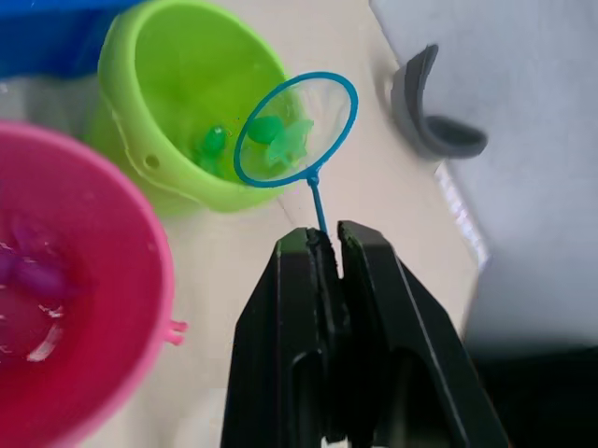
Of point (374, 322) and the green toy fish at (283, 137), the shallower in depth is point (374, 322).
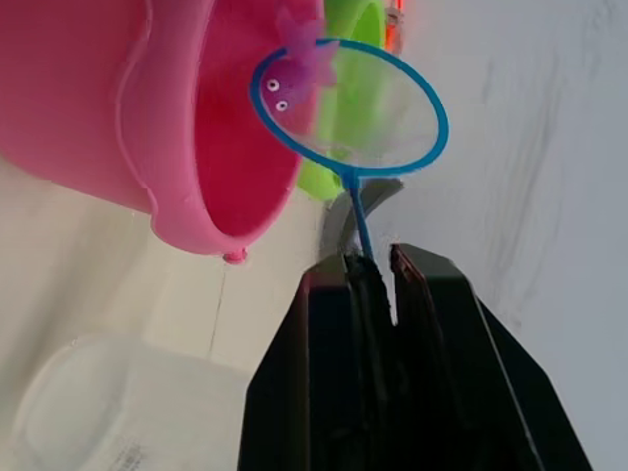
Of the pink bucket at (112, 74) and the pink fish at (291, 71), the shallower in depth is the pink bucket.
